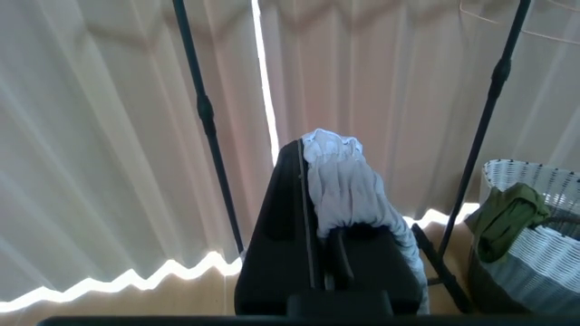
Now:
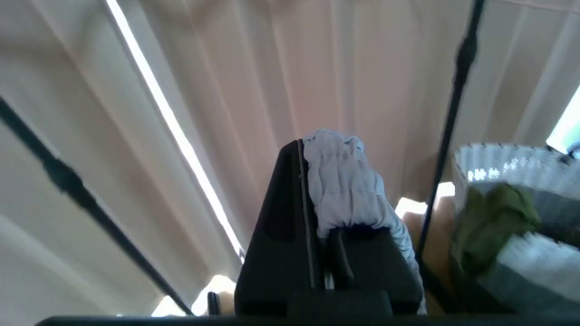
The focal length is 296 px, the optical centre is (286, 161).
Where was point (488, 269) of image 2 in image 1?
[500, 258]
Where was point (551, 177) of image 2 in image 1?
[570, 196]
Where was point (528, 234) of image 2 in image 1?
[538, 225]
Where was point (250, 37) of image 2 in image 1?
[337, 42]
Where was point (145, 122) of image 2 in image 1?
[248, 93]
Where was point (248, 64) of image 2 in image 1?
[331, 62]
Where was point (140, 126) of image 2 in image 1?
[243, 96]
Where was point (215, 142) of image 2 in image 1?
[291, 119]
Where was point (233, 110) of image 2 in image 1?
[309, 97]
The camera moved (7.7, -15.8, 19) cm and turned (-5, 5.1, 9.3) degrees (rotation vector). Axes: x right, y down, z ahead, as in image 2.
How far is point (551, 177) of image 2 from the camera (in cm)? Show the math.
In image 1: (570, 196)
Lens distortion: small
Without the rotation = (570, 196) rotated by (5, -5.1, -9.3) degrees = (523, 128)
Disparity in y = 128 − 177 = -49 px
Pixels from centre = 128 − 161 = -33 px
Depth = (focal length × move down − pixels from centre × move ahead) / disparity = (296 × (-15.8) − (-33) × 19) / (-49) = (-4676.8 − (-627)) / (-49) = -4049.8 / (-49) = 82.6 cm
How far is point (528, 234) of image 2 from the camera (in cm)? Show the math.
In image 1: (538, 225)
Lens distortion: small
Without the rotation = (538, 225) rotated by (5, -5.1, -9.3) degrees = (498, 159)
Disparity in y = 159 − 234 = -75 px
Pixels from centre = 159 − 161 = -2 px
Depth = (focal length × move down − pixels from centre × move ahead) / disparity = (296 × (-15.8) − (-2) × 19) / (-75) = (-4676.8 − (-38)) / (-75) = -4638.8 / (-75) = 61.9 cm
